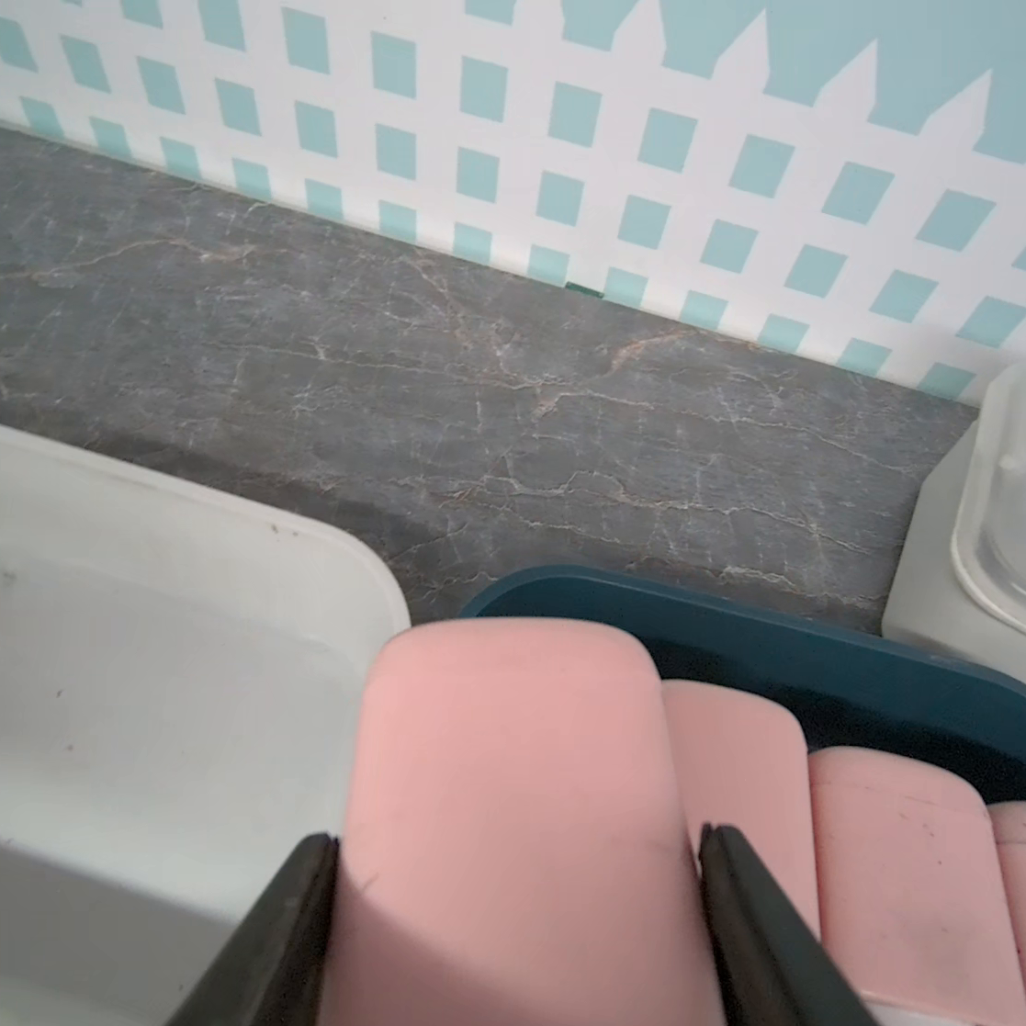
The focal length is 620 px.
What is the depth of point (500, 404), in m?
0.36
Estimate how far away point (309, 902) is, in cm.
8.0
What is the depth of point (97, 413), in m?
0.33
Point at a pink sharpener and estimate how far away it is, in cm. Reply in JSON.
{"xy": [521, 954], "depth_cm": 7.6}
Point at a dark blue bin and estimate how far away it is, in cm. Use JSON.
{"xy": [875, 694], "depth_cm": 24.7}
